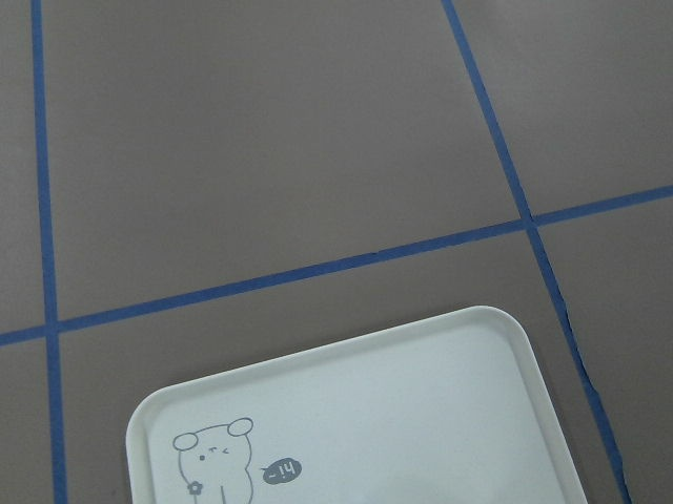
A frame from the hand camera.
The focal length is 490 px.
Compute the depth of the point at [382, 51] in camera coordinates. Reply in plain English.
It's about 46.9cm away.

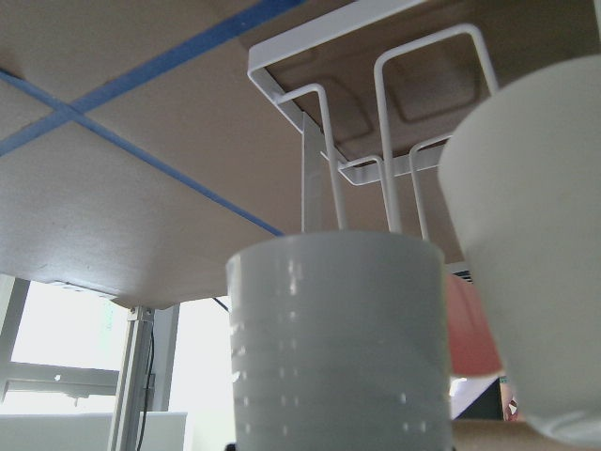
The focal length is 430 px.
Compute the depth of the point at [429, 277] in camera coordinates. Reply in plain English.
It's about 10.4cm away.

